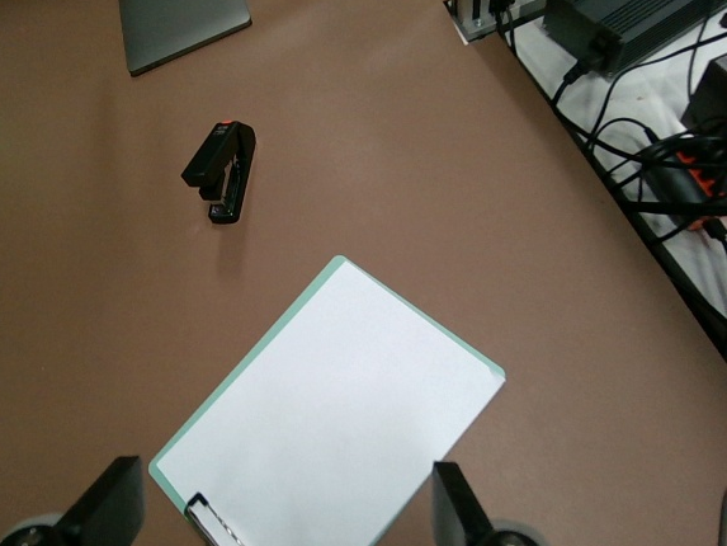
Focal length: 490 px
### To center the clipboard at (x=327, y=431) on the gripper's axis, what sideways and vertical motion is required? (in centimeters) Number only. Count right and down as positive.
[+1.7, +11.1]

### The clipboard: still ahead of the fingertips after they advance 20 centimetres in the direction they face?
Yes.

